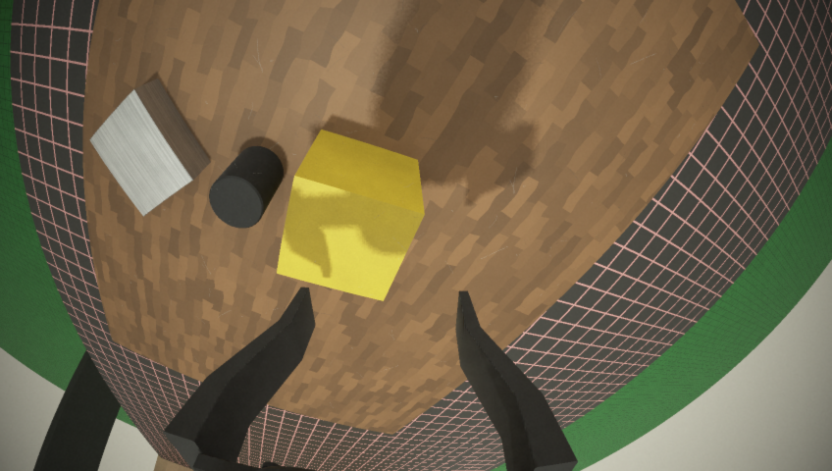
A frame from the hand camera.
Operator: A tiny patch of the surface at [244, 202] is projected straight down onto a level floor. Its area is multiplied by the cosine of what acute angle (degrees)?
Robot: Around 0°
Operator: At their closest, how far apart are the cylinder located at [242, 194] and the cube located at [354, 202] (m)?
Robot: Around 0.016 meters
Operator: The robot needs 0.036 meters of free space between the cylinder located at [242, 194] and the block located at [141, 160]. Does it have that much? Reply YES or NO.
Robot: NO
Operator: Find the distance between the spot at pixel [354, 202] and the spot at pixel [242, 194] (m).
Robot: Around 0.067 meters
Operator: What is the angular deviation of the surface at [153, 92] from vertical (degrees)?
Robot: Around 0°
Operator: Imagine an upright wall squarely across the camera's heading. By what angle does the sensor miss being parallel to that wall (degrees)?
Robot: Around 53°
